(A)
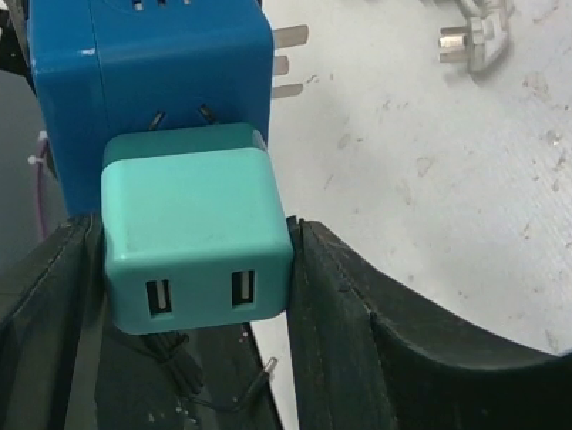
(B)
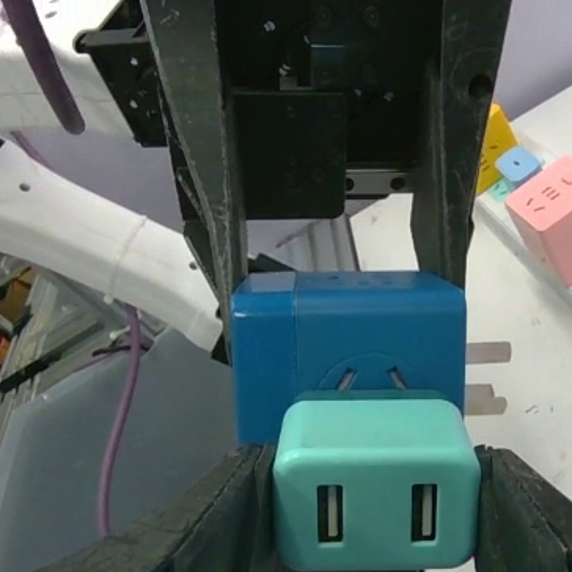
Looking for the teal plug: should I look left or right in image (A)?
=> left
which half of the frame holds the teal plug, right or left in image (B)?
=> right
